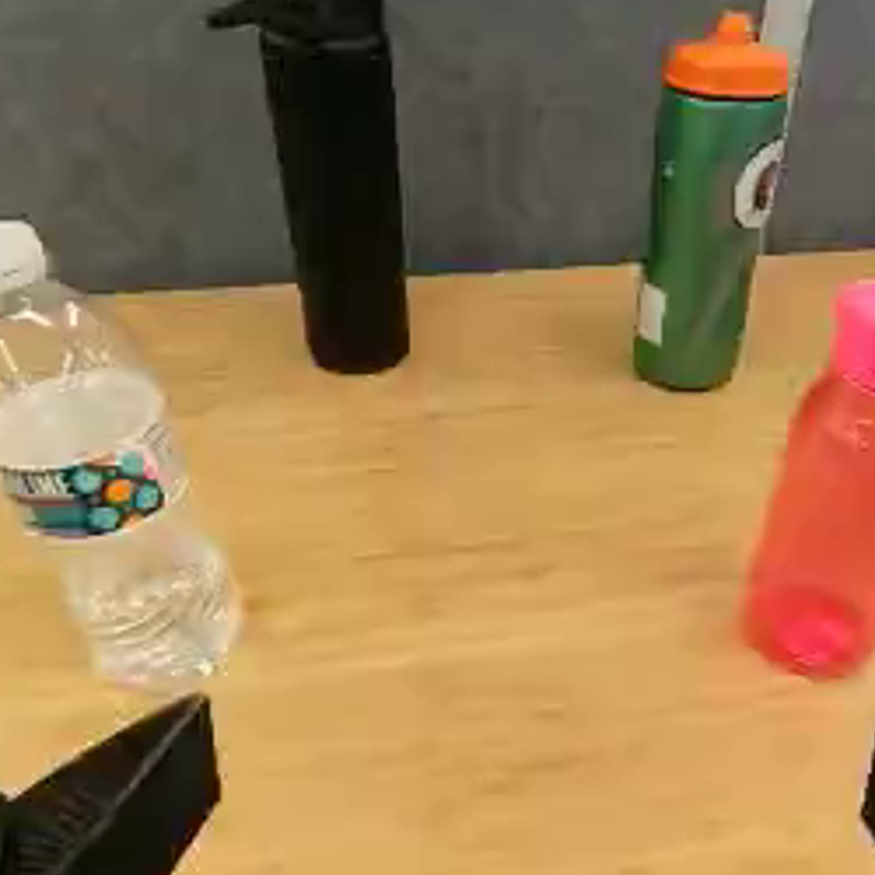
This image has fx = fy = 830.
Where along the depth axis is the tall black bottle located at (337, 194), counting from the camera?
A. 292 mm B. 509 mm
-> B. 509 mm
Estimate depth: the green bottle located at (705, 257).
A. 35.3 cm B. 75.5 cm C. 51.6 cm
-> C. 51.6 cm
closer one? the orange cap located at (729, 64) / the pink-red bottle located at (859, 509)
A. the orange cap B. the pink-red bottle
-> B. the pink-red bottle
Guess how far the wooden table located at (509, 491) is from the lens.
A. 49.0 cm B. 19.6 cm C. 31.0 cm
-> A. 49.0 cm
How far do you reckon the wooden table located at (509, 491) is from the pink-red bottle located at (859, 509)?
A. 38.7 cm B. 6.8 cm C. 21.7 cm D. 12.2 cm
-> C. 21.7 cm
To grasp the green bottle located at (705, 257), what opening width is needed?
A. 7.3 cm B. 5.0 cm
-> A. 7.3 cm
